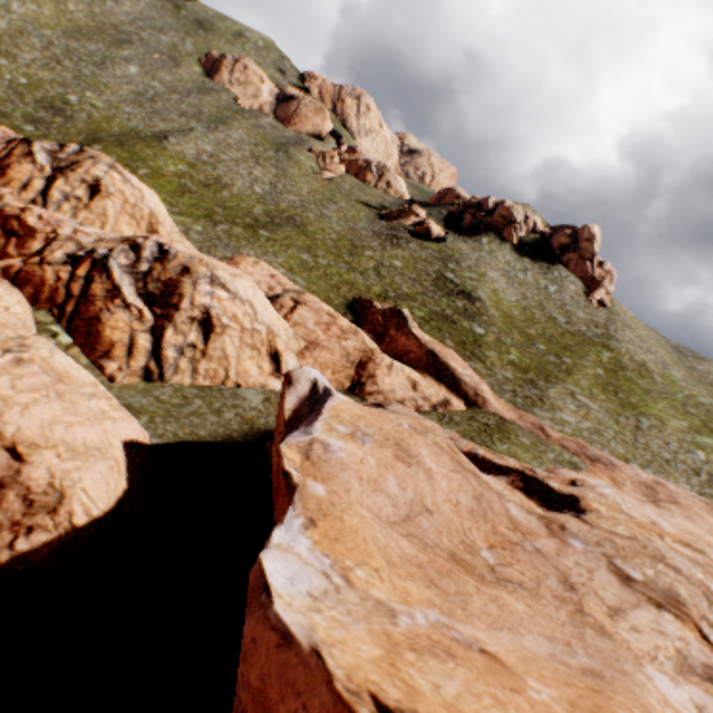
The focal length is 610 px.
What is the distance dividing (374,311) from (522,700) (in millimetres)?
41117

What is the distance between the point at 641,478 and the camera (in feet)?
127

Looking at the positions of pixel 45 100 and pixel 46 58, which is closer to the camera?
pixel 45 100

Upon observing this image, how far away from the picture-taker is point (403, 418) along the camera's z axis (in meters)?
25.1

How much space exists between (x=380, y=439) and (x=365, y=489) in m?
2.84

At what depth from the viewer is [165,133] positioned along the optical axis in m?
75.0

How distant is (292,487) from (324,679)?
7.35m

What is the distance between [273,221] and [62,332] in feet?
120

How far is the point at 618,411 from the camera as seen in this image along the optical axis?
49231mm

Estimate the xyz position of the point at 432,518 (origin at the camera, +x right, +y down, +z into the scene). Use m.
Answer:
(2.53, 5.28, 20.17)

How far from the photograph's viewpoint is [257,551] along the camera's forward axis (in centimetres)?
2400

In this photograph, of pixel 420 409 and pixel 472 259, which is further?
pixel 472 259

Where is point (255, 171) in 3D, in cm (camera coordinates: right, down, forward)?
(-1265, -2367, 7814)

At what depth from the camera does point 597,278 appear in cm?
7819

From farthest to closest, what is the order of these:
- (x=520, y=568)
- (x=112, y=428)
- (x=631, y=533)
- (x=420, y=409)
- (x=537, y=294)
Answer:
(x=537, y=294) > (x=420, y=409) > (x=112, y=428) > (x=631, y=533) > (x=520, y=568)

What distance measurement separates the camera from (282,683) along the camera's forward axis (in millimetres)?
10548

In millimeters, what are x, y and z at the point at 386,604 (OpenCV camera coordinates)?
(688, 5438, 13642)

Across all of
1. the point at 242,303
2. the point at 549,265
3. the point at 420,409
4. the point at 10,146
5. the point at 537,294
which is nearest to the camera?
the point at 242,303

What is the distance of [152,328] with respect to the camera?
33.4 m

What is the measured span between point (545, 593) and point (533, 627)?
272 centimetres

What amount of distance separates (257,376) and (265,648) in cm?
2612

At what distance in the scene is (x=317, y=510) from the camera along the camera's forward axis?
16076 mm

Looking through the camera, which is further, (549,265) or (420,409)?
(549,265)
